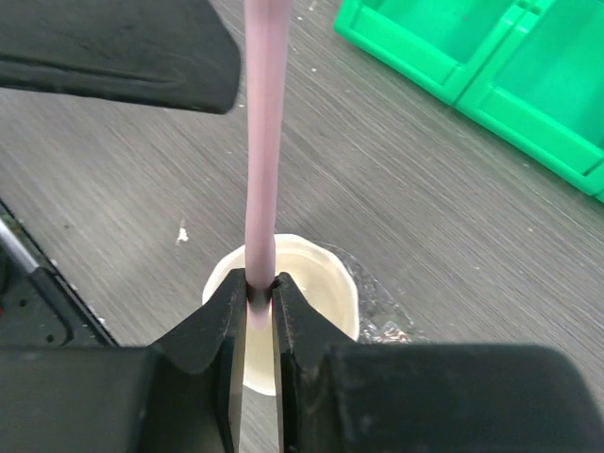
Prompt: Not the pixel distance, the real one: how far is the surface at (365,194) from the surface at (334,20)?
Options: 10.1 inches | 6.7 inches
Response: 6.7 inches

Prompt: Tell me if the surface at (331,91) is farther away than the surface at (235,349).
Options: No | Yes
Response: Yes

Prompt: Tell me the depth offset from the surface at (377,294) to the surface at (334,20).
Options: 2.2 inches | 1.3 inches
Response: 2.2 inches

Prompt: Give me the range from the camera to the surface at (182,228).
Options: 6.2 inches | 13.5 inches | 29.6 inches
Response: 13.5 inches

Prompt: Does the surface at (199,245) lie beyond 8 inches of the camera?
Options: No | Yes
Response: Yes

Prompt: What's the camera's distance to the surface at (365,194)?
Options: 7.9 inches | 13.7 inches
Response: 13.7 inches

Prompt: how far the surface at (235,349) from the surface at (377,294)
Options: 15.4 inches | 9.5 inches
Response: 9.5 inches

